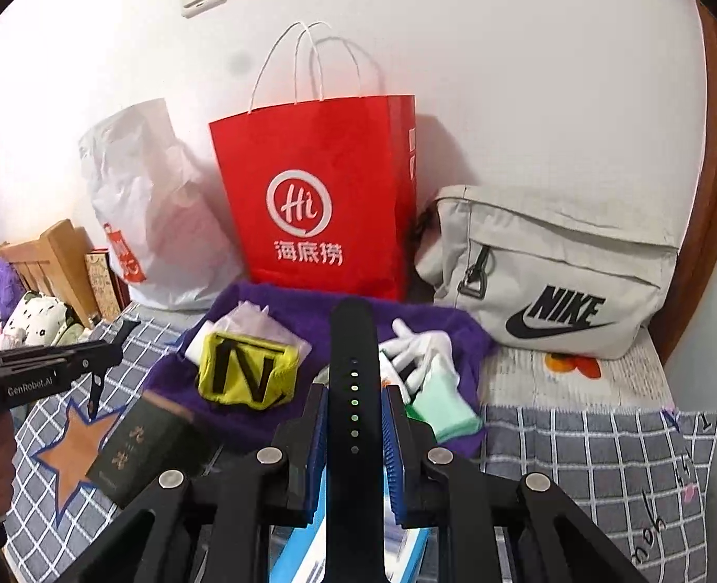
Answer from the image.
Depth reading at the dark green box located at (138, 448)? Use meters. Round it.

Around 0.21 meters.

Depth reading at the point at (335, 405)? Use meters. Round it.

Around 0.11 meters.

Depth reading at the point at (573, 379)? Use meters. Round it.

Around 0.31 meters.

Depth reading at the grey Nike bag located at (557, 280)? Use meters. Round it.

Around 0.30 meters.

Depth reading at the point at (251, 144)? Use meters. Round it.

Around 0.34 meters.

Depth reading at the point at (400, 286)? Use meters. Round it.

Around 0.40 meters.

